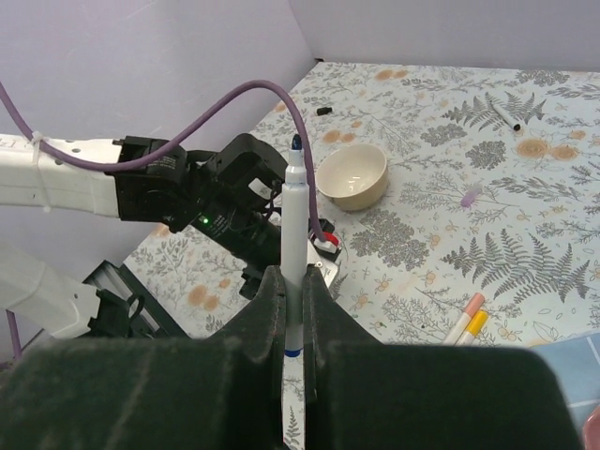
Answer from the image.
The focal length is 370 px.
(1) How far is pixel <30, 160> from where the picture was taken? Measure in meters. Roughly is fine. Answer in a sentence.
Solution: The camera is separated from pixel <30, 160> by 0.32 m.
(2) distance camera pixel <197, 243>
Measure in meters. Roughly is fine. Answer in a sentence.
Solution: Pixel <197, 243> appears at a camera distance of 0.72 m.
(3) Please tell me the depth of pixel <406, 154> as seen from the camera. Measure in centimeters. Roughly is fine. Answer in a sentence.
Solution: The distance between the lens and pixel <406, 154> is 63 cm.
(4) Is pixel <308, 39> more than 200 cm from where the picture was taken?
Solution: No
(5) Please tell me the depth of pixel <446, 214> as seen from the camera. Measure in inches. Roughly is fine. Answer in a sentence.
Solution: The distance from the camera to pixel <446, 214> is 21 in.
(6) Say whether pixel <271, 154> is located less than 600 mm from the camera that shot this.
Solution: Yes
